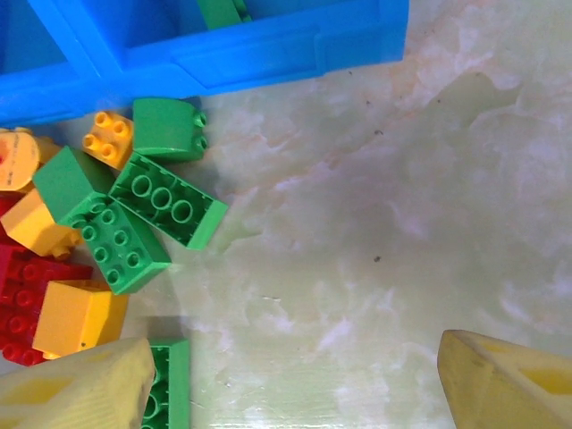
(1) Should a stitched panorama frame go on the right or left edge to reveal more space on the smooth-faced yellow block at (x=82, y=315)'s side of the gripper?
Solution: left
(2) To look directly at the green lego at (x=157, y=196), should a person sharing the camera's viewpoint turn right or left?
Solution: left
